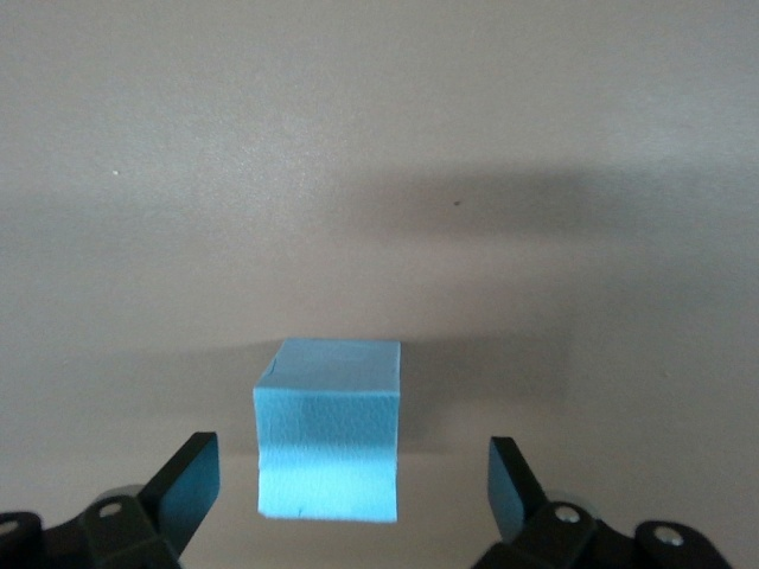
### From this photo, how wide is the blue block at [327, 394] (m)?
Roughly 0.05 metres.

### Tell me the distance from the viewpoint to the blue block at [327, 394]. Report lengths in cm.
Roughly 18 centimetres.

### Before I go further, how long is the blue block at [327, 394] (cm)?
Roughly 8 centimetres.

